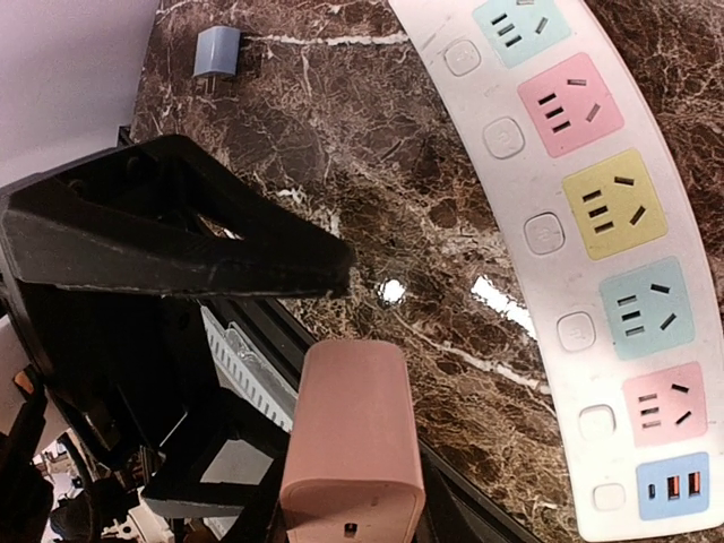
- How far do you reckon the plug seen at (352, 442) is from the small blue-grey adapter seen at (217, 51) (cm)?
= 32.2
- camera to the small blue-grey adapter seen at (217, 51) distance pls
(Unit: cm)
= 27.7
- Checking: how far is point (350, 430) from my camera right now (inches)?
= 2.8
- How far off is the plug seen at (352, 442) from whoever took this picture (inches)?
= 2.7
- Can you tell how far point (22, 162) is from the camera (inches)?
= 16.7
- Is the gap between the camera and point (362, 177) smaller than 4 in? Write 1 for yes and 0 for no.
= 0
